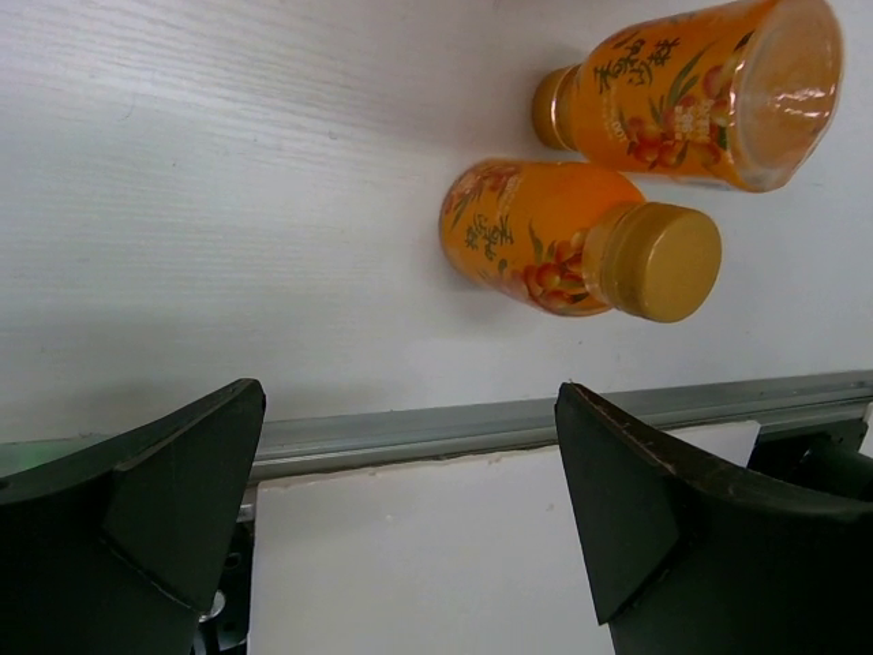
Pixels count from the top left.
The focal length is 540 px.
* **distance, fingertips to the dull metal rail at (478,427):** 17.3 cm.
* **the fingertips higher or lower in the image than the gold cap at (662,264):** Lower.
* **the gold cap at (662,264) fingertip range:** 9.3 cm.
